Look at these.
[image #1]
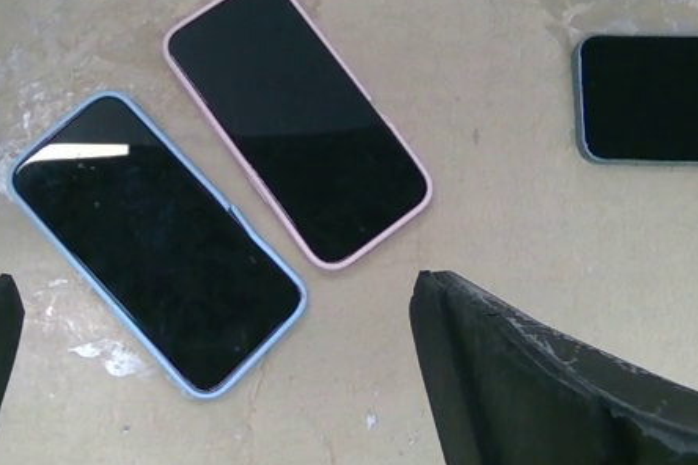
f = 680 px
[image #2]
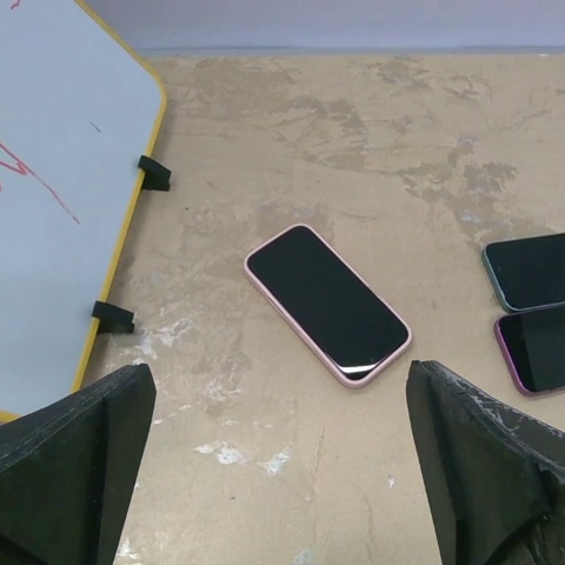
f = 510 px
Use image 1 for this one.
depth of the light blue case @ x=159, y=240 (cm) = 33
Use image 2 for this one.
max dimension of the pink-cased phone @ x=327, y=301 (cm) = 15
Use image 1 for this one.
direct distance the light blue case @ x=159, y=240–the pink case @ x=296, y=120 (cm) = 9
